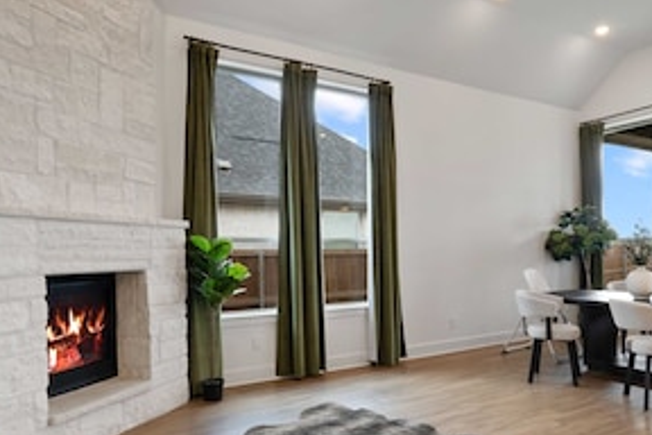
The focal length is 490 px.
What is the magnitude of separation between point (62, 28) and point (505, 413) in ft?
12.8

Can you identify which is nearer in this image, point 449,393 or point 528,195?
point 449,393

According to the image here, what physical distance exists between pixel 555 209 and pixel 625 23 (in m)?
2.39

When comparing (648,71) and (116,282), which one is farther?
(648,71)

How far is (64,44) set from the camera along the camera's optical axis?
331 centimetres

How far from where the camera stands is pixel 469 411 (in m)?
3.46

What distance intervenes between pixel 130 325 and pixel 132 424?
721 mm

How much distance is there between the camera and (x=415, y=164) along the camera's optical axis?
18.6 ft

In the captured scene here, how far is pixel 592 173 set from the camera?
6667 millimetres

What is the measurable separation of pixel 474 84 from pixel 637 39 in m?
2.06

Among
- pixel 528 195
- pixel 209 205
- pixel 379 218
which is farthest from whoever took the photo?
pixel 528 195

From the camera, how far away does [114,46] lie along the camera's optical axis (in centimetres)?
367

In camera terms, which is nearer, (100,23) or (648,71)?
(100,23)

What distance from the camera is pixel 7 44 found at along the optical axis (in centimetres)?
299

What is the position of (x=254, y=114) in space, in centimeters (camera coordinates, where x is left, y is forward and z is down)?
(63, 490, -94)

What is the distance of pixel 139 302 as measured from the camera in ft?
12.3

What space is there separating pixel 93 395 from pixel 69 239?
105cm

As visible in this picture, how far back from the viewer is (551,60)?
19.9 feet

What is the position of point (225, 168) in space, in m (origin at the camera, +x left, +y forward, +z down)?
(0.89, 4.75, -0.41)

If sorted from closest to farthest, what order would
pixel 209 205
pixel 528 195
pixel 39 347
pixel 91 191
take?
pixel 39 347
pixel 91 191
pixel 209 205
pixel 528 195

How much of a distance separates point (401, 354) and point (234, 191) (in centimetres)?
249

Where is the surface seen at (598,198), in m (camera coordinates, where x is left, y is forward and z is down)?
(-3.89, 6.58, -0.23)

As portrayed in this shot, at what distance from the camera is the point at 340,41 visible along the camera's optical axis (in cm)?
518
